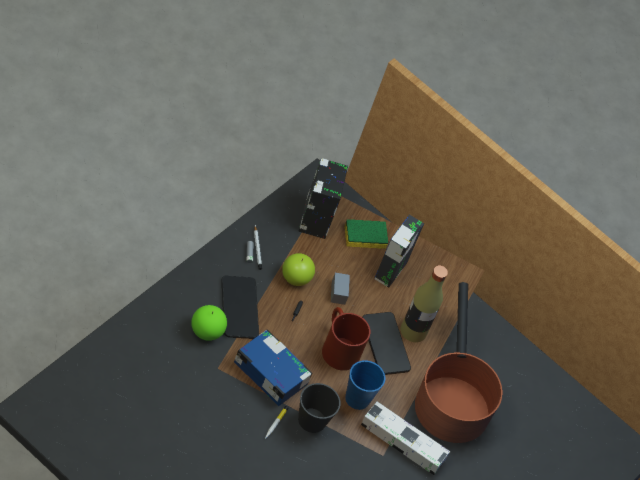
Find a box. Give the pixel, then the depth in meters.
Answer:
(405, 438), 5.214 meters

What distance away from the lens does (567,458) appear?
5.320 meters

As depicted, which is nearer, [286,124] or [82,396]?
[82,396]

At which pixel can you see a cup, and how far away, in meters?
[364, 384], 5.289 meters

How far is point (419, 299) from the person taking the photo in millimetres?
5300

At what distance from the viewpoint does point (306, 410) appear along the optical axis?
5149 mm

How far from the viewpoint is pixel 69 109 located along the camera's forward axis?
22.159 feet

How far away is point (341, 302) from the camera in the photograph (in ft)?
17.777

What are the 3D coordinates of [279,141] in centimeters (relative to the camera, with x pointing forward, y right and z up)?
(684.9, -11.2, 27.1)

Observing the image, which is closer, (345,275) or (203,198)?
(345,275)

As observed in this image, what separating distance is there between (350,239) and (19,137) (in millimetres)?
1478

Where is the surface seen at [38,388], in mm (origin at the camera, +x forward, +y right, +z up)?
(5133, -581, -307)

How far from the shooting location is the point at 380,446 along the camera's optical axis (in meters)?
5.234

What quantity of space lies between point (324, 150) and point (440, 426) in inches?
69.36

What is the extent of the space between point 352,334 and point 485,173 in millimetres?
527

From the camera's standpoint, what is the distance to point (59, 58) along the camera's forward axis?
6849 mm

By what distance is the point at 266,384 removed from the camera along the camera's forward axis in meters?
5.226

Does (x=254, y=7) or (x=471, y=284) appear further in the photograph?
(x=254, y=7)

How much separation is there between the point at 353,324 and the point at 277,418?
276 millimetres
